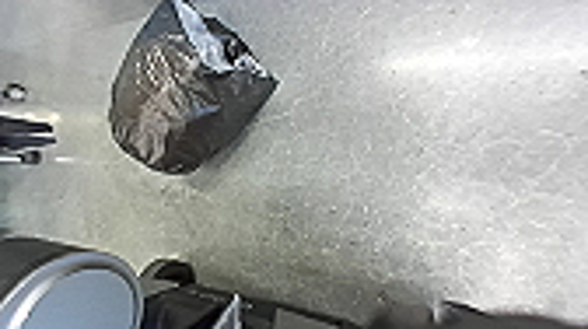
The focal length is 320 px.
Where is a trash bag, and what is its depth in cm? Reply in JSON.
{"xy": [194, 85], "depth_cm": 54.0}
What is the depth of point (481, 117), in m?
0.484
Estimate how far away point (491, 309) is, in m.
0.456
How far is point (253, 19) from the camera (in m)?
0.715
